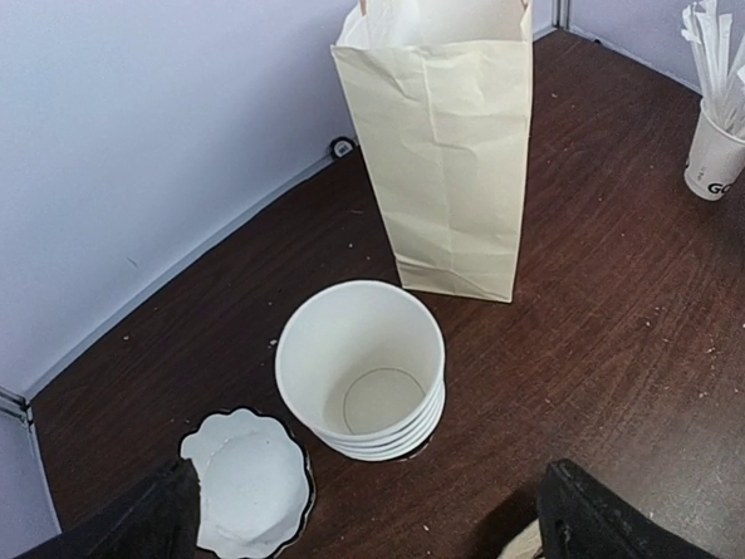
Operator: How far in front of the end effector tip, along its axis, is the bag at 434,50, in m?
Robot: 0.160 meters.
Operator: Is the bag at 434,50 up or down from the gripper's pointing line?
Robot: Up.
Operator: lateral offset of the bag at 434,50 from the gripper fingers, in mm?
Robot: 32 millimeters right.
